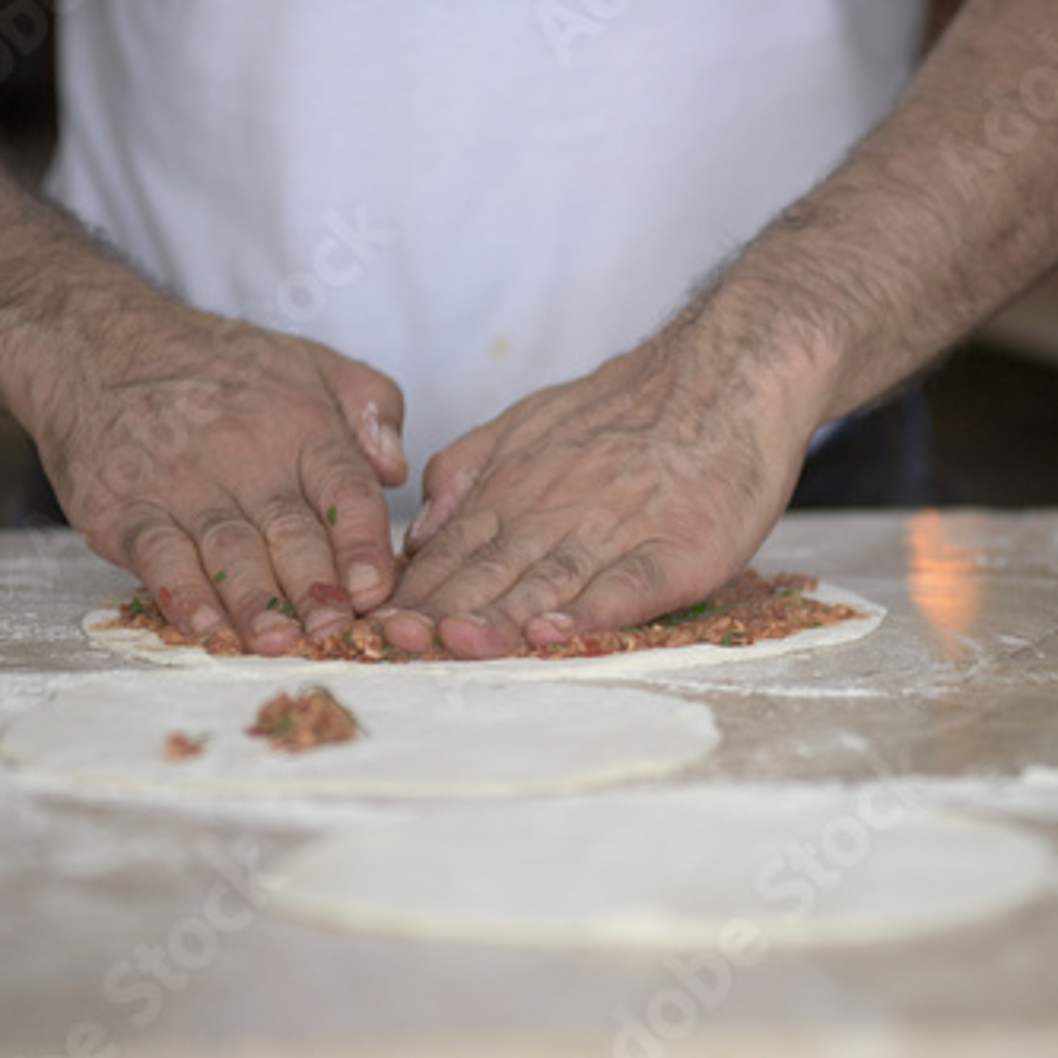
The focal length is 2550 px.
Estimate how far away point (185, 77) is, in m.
1.048
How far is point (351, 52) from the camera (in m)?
1.025
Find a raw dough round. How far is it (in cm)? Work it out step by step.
Location: (509, 668)
Opposite edges: (96, 643), (878, 624)
Span in the image = √((878 − 96)² + (643 − 624)²) = 782 px
Real span ≈ 25.5 cm
Depth = focal length × real span / span in the image = 2550 × 25.5 / 782 = 83.2 cm
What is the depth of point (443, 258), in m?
1.035
